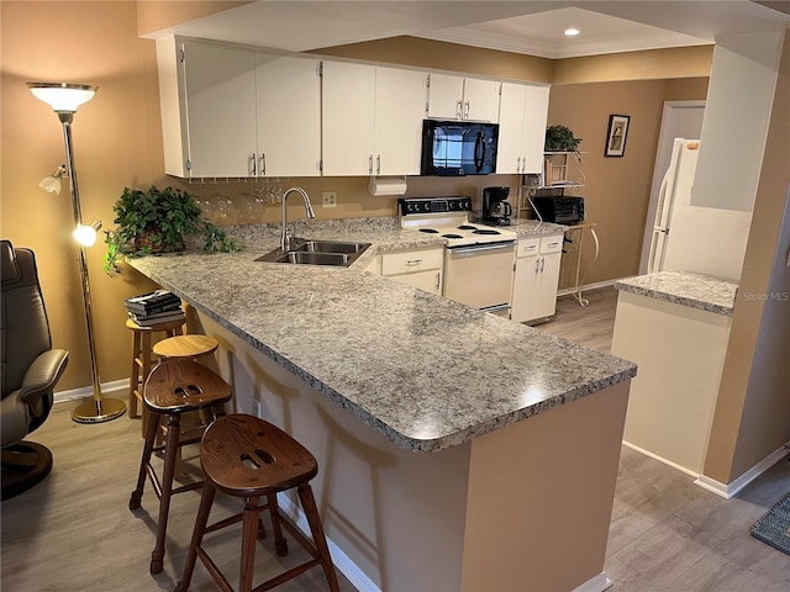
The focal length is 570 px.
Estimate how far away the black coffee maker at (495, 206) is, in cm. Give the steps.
Opposite edges: (497, 186), (497, 225)
Physical span: about 34.1 cm
Span in the image = 225 - 186 = 39 px
Distance = focal length * physical span / span in the image = 570 * 34.1 / 39 = 498.4 cm
